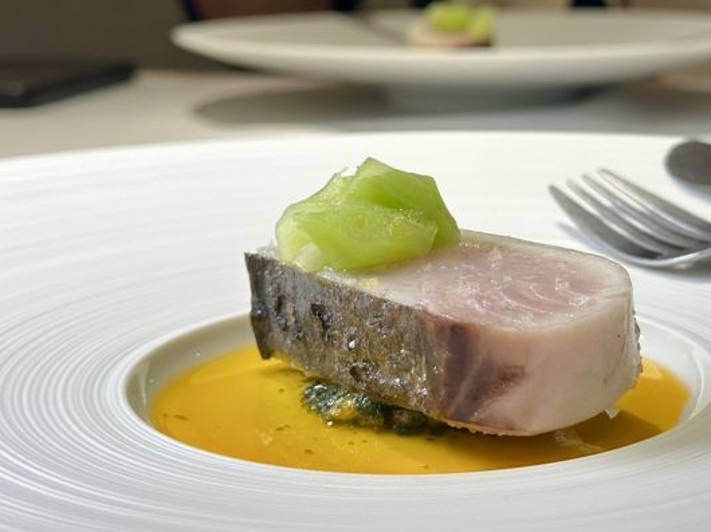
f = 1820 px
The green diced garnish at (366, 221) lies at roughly 39.8 centimetres from the camera.
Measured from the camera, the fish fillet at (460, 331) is 37.8 centimetres away.
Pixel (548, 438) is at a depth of 38.7 centimetres.
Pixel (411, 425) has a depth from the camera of 39.2 centimetres.
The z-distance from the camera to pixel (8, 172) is 48.5 centimetres.
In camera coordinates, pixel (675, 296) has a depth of 43.6 centimetres.
